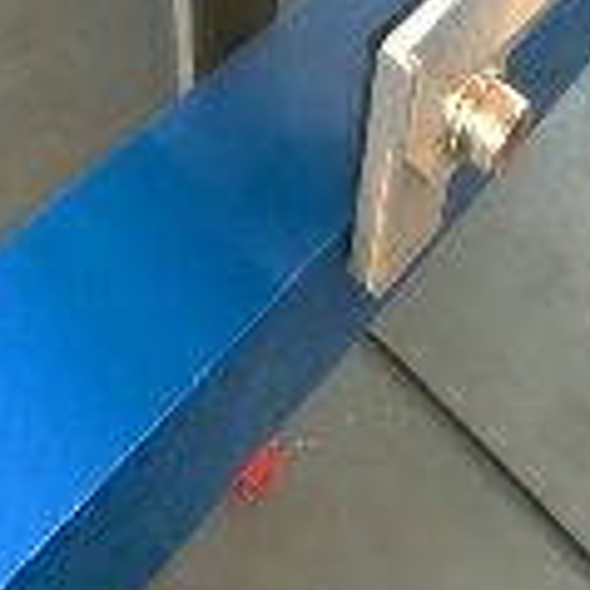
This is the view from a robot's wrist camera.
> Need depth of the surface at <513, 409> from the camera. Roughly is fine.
0.43 m
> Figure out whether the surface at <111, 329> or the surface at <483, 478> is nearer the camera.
the surface at <111, 329>
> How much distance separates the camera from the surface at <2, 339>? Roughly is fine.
0.13 m
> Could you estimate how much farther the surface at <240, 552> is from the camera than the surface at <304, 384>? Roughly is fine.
0.23 m
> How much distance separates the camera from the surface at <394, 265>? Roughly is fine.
0.15 m
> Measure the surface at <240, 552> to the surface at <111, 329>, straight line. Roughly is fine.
0.28 m
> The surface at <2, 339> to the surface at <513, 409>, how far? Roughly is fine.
0.35 m
